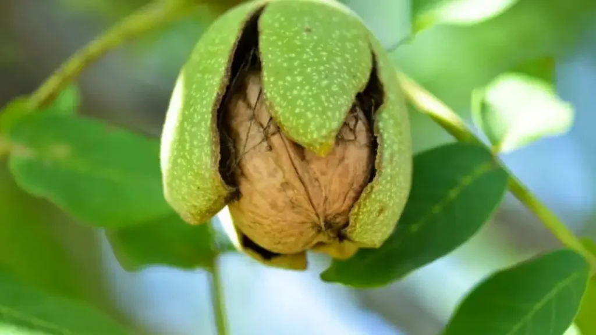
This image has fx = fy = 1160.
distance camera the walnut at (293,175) ~22.1 cm
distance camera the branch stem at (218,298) ~27.1 cm
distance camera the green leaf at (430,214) ~24.4 cm
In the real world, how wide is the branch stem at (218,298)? ~0.3 cm
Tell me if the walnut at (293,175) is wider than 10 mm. Yes
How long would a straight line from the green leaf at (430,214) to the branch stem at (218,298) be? ~5.8 cm
